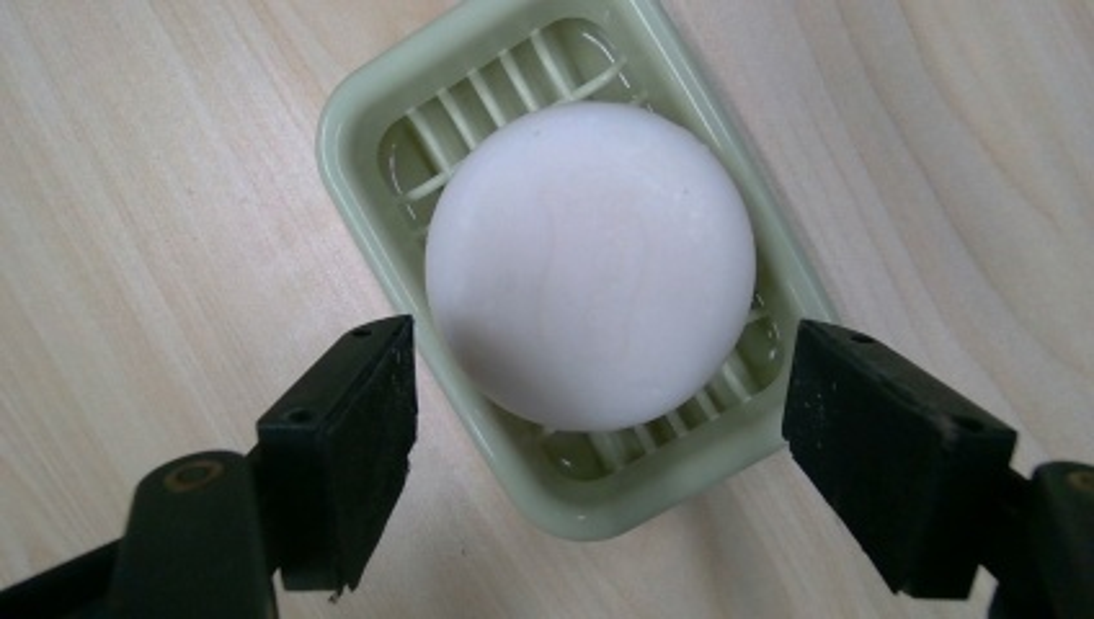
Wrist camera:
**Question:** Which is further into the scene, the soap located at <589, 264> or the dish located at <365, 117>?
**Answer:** The dish.

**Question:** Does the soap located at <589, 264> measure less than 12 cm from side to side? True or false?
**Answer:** True.

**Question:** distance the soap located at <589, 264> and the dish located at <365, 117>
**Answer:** 6.5 cm.

